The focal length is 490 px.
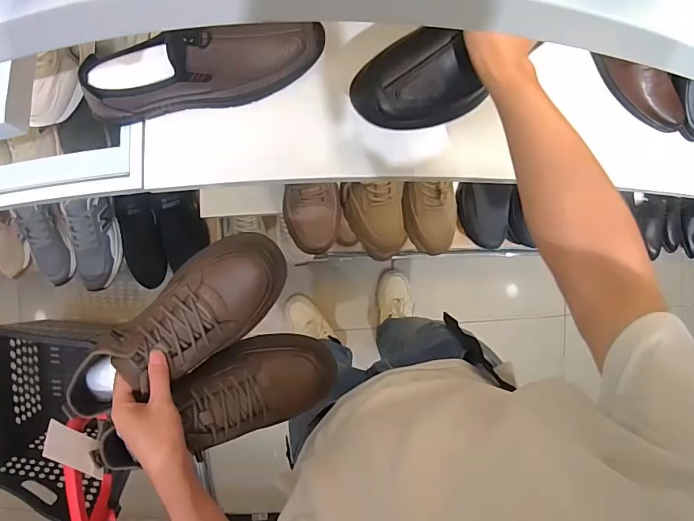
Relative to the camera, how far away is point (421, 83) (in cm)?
42.8

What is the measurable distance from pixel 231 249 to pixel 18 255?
791 mm

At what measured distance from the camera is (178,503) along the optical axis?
38.7 centimetres

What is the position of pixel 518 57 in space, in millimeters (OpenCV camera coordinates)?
(140, -170, 360)

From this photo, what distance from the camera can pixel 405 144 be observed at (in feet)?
1.820

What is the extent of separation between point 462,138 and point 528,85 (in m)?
0.192

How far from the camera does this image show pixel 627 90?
56.8 cm

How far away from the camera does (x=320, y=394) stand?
0.516m

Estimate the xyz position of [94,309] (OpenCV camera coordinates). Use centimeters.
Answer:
(-73.3, 12.8, 127.9)

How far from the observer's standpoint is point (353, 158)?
55.1 cm

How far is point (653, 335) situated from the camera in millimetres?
261

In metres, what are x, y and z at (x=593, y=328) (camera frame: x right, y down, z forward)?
(0.181, 0.047, 0.324)

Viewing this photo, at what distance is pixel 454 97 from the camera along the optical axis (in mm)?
448

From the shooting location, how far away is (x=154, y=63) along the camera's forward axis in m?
0.447
